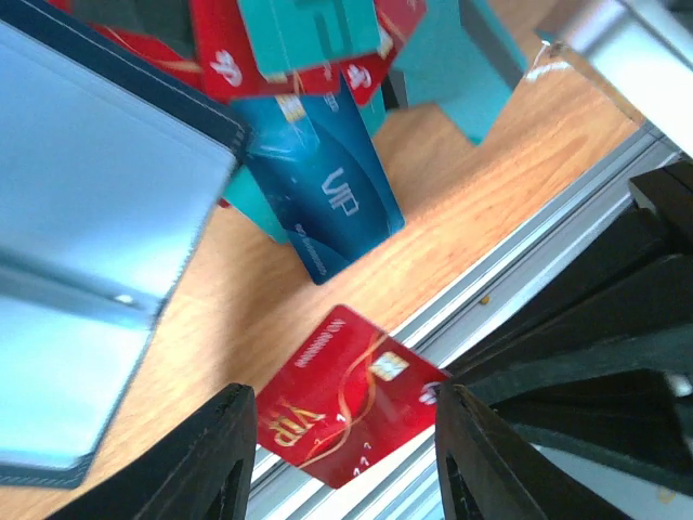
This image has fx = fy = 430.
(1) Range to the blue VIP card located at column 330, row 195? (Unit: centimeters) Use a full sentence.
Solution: Looking through the camera, the blue VIP card located at column 330, row 195 is about 18.5cm away.
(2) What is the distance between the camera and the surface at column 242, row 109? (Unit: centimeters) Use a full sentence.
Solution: The camera sees the surface at column 242, row 109 at a depth of 15.9cm.
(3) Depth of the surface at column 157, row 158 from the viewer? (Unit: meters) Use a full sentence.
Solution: The surface at column 157, row 158 sits 0.141m from the camera.
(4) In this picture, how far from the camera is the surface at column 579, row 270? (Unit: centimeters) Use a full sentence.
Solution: The range from the camera to the surface at column 579, row 270 is 11.8cm.
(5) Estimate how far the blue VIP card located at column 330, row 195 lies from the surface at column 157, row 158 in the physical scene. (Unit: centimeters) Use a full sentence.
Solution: A straight line from the surface at column 157, row 158 to the blue VIP card located at column 330, row 195 would be 7.2cm long.
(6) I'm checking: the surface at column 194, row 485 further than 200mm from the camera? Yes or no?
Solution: No
